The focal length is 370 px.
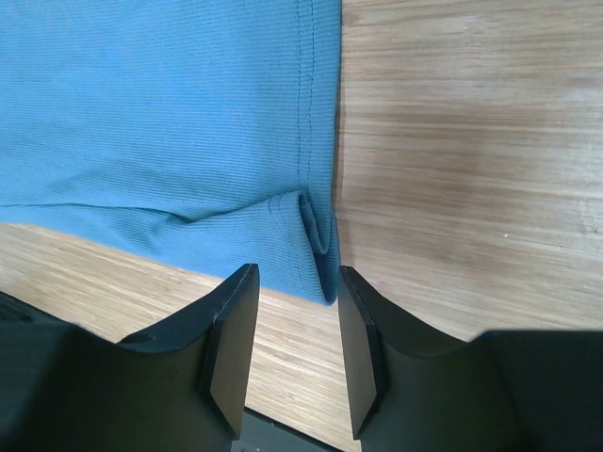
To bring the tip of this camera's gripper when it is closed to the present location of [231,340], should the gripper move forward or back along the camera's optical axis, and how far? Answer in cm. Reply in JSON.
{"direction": "back", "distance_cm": 5.8}

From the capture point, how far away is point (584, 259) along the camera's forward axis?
0.421 feet

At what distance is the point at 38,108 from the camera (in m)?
0.238

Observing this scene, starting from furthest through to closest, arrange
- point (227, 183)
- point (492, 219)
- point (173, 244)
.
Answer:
1. point (173, 244)
2. point (227, 183)
3. point (492, 219)

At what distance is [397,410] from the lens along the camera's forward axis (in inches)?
2.43

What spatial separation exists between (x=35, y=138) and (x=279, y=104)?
0.619ft

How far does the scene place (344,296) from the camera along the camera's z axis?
123 mm

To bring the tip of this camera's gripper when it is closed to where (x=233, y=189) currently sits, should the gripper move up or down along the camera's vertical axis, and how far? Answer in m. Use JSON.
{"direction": "up", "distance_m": 0.036}

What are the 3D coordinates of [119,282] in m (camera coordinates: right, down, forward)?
(-0.145, 0.045, 0.289)

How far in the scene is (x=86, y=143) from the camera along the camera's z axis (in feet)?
0.739

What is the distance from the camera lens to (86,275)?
311mm

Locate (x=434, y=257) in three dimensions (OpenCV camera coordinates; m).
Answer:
(0.056, 0.013, 0.155)

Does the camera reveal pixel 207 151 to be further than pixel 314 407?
No

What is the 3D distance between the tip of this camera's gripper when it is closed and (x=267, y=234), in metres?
0.033

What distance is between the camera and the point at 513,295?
145 millimetres

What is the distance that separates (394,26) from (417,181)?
5.7 cm

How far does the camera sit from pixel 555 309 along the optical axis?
139 mm

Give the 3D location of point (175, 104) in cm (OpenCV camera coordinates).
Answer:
(-6.5, -6.2, 18.8)

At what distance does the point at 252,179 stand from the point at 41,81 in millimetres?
162

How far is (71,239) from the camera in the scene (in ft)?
0.983

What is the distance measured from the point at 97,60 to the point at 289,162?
0.129 metres

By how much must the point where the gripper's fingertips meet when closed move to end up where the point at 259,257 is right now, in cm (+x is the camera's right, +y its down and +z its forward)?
(-1.9, -0.2, 3.8)

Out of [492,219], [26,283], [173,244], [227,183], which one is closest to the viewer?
[492,219]

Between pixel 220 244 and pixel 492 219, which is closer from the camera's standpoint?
pixel 492 219

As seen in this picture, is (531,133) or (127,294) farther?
(127,294)

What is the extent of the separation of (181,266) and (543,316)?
18.9 cm

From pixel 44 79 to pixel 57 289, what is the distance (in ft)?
0.687
